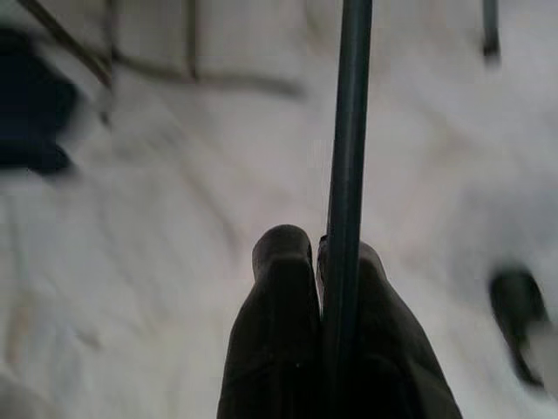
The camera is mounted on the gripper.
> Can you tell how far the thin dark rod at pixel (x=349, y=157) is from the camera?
2.4 inches.
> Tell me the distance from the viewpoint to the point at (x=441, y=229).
24.6 inches.
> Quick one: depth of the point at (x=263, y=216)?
31.1 inches.
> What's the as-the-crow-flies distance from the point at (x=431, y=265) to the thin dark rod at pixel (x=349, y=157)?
24.8 inches.
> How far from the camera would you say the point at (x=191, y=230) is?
33.8 inches.
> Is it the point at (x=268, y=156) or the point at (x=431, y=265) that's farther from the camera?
The point at (x=268, y=156).
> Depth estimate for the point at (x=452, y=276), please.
24.1 inches.
